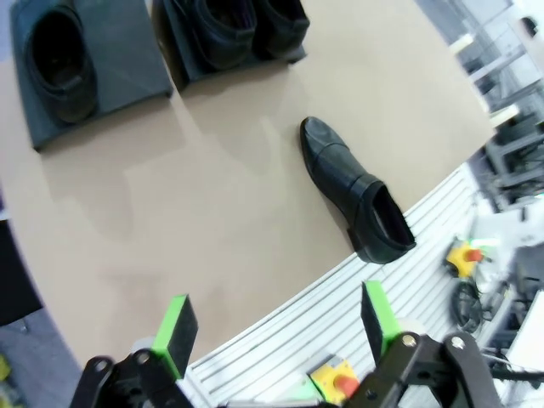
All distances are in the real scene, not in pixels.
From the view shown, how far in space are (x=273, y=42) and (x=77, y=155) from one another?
0.331 metres

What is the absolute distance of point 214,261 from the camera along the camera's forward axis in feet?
1.405

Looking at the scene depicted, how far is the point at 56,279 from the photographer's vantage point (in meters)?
0.342

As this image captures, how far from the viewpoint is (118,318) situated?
0.364 metres

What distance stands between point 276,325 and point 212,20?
53.3 centimetres

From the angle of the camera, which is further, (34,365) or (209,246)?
(34,365)

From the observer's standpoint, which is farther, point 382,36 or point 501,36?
point 501,36

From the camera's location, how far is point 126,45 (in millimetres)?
355

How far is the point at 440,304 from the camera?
74.4 centimetres

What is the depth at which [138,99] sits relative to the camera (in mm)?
367

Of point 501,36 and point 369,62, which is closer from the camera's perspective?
point 369,62

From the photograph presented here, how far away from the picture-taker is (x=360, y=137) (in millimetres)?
569

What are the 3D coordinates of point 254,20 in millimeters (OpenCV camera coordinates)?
(-26, -245, 348)

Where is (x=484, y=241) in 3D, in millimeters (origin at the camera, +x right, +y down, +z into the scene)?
(620, 95, 762)

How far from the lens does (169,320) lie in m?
0.120

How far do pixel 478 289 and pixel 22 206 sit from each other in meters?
1.118

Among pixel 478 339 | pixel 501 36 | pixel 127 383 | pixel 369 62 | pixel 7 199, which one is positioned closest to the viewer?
pixel 127 383

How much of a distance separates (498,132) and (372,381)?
2929 mm

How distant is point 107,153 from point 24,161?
0.140m

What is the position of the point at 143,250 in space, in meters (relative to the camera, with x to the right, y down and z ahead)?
(-0.181, 0.056, 0.395)

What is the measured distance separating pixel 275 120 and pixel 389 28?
1.624ft

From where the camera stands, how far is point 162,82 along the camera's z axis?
37.9 cm

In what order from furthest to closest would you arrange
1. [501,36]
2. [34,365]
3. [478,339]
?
[501,36] > [34,365] > [478,339]
